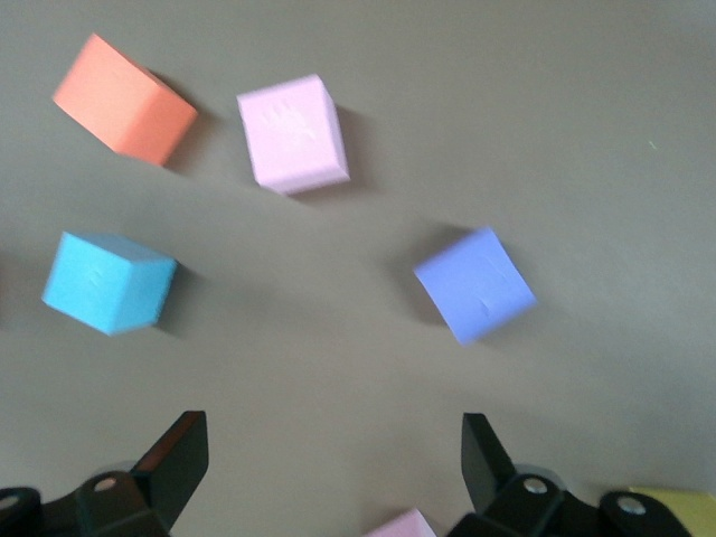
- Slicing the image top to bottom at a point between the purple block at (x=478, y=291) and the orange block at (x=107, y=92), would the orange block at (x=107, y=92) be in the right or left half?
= left
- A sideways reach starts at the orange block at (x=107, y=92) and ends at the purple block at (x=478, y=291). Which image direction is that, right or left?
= right
